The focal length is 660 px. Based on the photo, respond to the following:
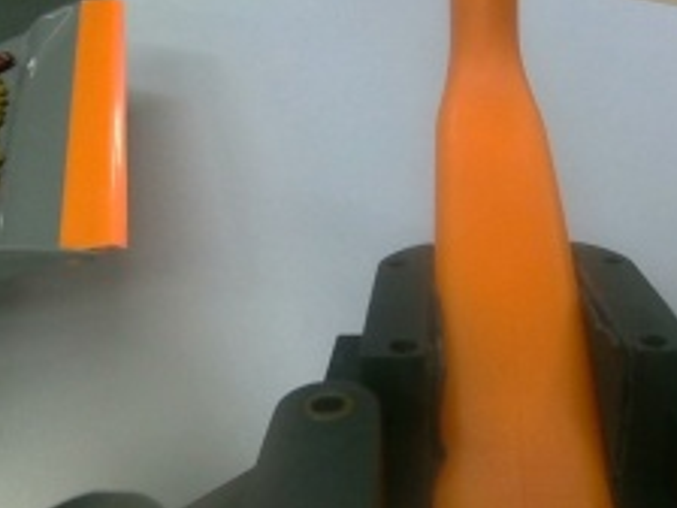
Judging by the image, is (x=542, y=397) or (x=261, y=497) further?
(x=542, y=397)

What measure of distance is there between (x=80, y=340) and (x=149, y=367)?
3.0cm

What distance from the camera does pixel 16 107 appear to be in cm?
27.3

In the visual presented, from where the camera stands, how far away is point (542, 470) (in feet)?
0.25

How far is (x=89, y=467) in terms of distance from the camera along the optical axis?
0.20 metres

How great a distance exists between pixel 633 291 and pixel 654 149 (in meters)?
0.18

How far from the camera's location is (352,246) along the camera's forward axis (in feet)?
0.77

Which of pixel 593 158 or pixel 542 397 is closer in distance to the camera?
pixel 542 397

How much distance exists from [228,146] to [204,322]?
3.79 inches

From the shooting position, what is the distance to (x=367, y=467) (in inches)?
2.44

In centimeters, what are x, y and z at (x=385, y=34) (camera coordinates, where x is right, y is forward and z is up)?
(2.5, 33.8, 11.3)

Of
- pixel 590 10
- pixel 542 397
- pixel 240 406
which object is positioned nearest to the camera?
pixel 542 397

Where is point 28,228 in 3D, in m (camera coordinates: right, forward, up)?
(-0.090, 0.209, 0.007)

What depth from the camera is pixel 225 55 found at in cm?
35.0

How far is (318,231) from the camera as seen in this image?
244 millimetres

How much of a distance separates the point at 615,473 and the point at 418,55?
0.895 ft

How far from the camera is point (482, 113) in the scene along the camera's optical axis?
14.3cm

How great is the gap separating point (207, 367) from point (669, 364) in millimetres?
162

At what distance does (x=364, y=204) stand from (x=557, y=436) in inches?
7.01

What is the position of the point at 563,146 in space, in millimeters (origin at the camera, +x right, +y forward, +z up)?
(90, 252, 43)

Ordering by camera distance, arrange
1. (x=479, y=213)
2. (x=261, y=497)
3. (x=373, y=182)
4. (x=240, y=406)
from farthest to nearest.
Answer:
1. (x=373, y=182)
2. (x=240, y=406)
3. (x=479, y=213)
4. (x=261, y=497)

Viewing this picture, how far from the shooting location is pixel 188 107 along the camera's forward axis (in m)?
0.32

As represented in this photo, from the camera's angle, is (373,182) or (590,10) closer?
(373,182)
